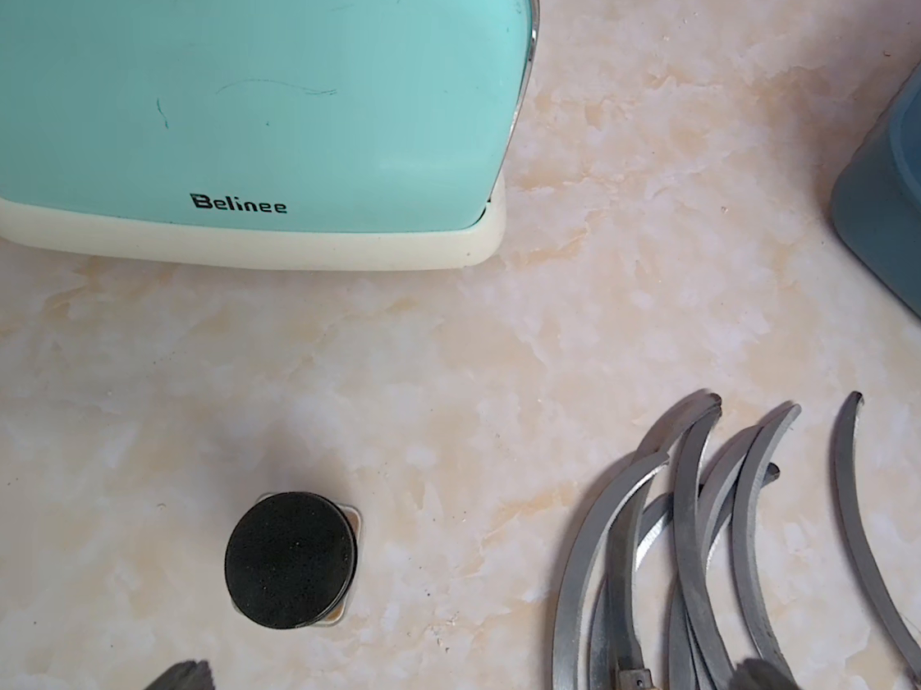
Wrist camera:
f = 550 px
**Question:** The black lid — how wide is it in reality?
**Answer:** 42mm

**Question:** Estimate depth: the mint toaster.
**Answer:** 200mm

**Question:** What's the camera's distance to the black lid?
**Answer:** 183mm

